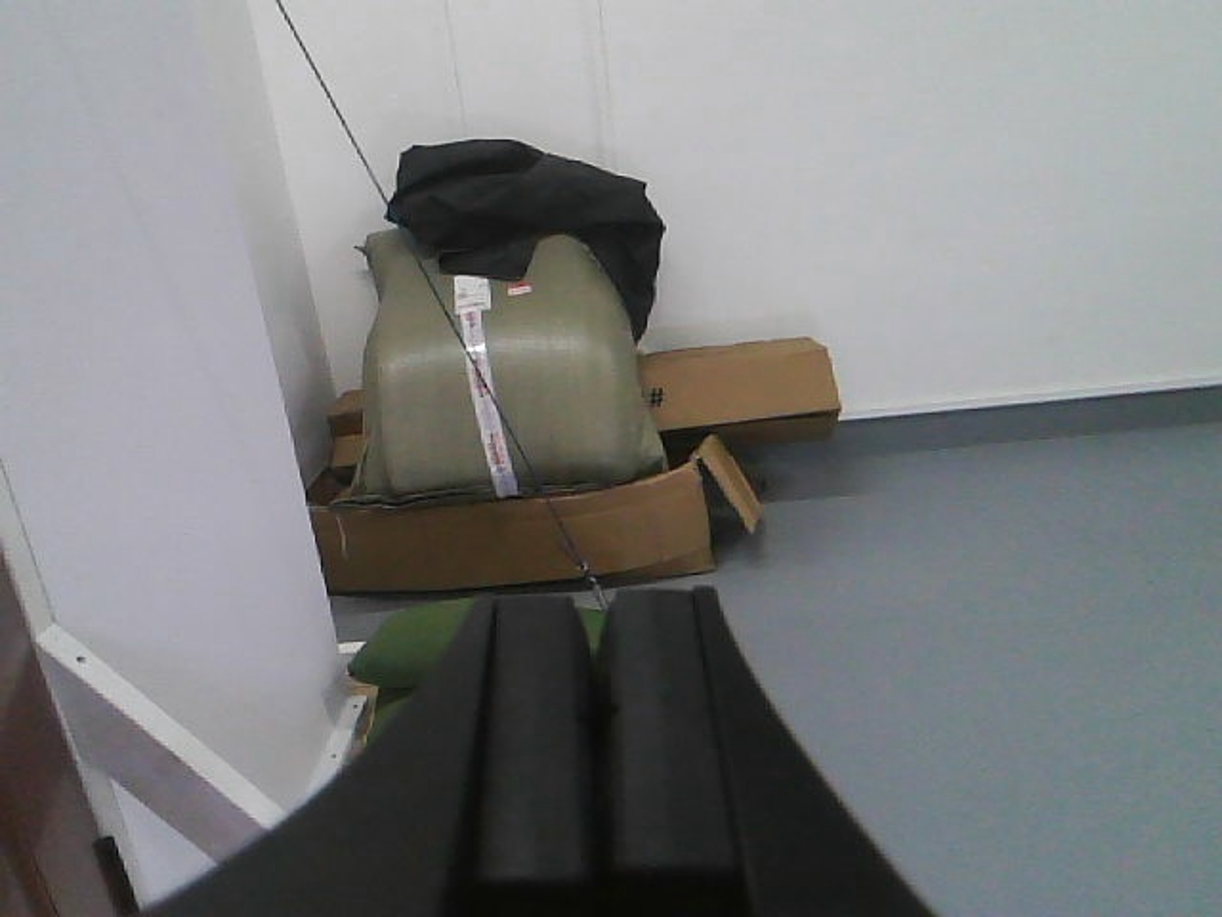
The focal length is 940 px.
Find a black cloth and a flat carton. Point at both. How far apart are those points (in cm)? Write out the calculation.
Black cloth: pixel (526, 191), depth ≈ 205.7 cm
Flat carton: pixel (736, 383), depth ≈ 220.3 cm
Difference in the image plane ≈ 63.2 cm
Depth difference = 220.3 − 205.7 = 14.6 cm
Straight-line distance = √(difference in the image plane² + depth difference²) = √(63.2² + 14.6²) = 64.9 cm
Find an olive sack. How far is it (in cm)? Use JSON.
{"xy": [506, 365], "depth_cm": 192.4}
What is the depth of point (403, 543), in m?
2.019
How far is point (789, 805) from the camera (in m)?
0.081
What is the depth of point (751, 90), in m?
2.239
